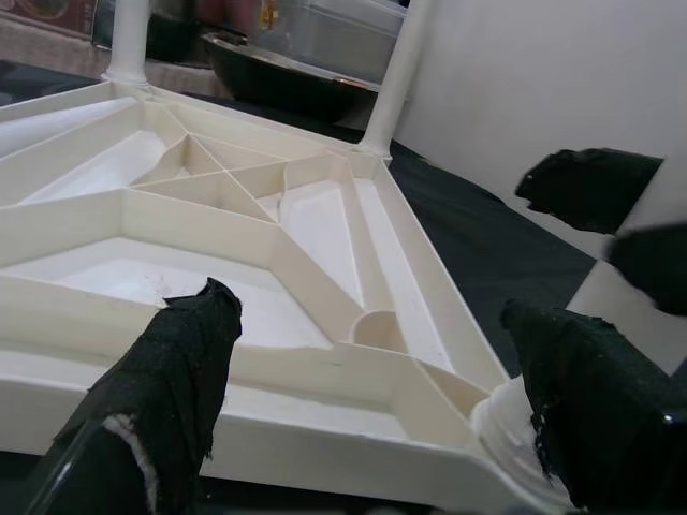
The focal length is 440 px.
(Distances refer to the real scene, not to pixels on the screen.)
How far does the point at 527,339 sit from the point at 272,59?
64.4cm

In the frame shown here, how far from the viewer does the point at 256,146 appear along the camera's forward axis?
0.412 meters

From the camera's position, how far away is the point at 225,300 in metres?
0.098

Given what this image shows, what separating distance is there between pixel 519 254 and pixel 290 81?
42.1 centimetres

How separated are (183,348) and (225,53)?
68.0 centimetres

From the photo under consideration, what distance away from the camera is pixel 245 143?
410 millimetres

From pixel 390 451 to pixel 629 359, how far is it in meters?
0.078

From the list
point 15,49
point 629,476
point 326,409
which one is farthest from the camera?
point 15,49

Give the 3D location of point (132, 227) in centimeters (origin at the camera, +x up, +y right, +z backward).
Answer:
(1.5, -10.9, -22.0)

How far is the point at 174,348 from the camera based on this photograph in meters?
0.069

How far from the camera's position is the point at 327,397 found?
162 millimetres

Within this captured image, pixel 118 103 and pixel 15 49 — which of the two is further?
pixel 15 49

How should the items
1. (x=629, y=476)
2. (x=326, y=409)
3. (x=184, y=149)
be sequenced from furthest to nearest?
(x=184, y=149), (x=326, y=409), (x=629, y=476)

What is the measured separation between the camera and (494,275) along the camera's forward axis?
36.3 cm

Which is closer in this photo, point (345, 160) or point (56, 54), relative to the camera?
point (345, 160)

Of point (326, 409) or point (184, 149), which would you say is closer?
point (326, 409)

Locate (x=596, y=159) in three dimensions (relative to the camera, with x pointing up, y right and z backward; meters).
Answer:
(0.029, 0.075, -0.128)

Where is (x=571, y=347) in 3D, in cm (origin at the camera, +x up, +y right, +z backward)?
(-1.7, 4.1, -7.8)

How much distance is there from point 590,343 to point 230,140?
0.387 metres

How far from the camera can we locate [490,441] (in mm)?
133

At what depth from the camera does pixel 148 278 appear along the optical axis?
0.192 m

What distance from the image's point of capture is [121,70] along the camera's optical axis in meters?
0.432

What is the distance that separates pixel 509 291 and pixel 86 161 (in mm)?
320
